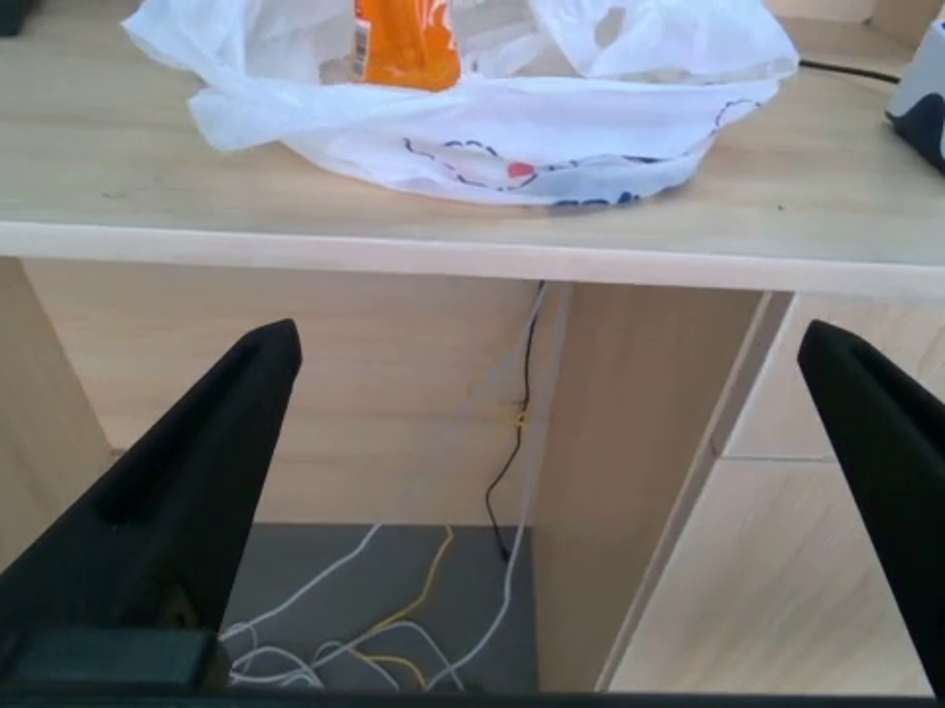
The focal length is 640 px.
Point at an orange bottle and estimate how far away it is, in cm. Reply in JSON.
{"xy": [404, 40], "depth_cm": 36.8}
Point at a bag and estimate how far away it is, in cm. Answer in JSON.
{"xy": [589, 134], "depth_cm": 32.7}
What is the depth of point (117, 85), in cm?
40.8
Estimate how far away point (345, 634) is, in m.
1.101
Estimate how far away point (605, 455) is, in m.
0.674
